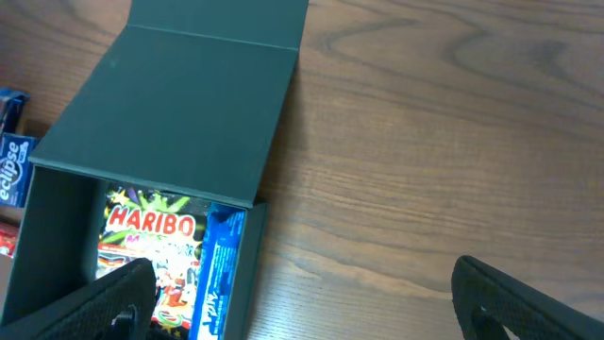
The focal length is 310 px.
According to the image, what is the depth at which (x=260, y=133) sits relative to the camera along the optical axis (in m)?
0.278

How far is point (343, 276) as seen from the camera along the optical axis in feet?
1.037

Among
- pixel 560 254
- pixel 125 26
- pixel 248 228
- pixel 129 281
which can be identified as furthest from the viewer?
pixel 125 26

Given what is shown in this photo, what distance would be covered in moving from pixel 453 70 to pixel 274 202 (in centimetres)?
23.4

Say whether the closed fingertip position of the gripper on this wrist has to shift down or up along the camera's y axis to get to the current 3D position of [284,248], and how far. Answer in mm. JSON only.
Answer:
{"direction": "down", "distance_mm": 50}

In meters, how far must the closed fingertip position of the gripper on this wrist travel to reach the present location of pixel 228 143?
0.196

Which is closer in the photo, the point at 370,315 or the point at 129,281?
the point at 129,281

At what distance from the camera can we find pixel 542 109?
310 mm

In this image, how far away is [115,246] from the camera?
1.042 ft

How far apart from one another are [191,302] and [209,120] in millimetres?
184

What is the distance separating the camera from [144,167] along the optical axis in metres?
0.258

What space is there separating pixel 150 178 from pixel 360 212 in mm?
201

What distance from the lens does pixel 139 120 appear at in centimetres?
28.1

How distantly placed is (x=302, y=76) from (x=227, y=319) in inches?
9.70

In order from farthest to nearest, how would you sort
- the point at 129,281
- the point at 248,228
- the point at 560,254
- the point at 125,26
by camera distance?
the point at 125,26 > the point at 560,254 > the point at 248,228 > the point at 129,281

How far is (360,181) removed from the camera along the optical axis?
320mm

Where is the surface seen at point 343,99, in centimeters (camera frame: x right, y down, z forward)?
(4.7, -7.3, 32.6)

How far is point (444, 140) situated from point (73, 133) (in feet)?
1.166

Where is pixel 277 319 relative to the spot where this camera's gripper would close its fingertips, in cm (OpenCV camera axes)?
(-2.2, 12.3, 22.4)

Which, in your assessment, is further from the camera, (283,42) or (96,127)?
(283,42)

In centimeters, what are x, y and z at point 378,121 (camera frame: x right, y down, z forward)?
(8.4, -4.9, 32.2)

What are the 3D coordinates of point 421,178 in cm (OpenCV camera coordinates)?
(12.6, 1.0, 31.5)

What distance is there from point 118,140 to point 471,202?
344 millimetres

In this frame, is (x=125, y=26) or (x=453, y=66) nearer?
(x=453, y=66)

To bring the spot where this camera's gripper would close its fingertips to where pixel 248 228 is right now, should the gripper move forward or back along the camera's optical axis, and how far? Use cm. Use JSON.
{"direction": "forward", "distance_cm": 16.8}

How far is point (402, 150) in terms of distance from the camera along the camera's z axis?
12.53 inches

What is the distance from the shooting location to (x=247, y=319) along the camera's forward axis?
1.044ft
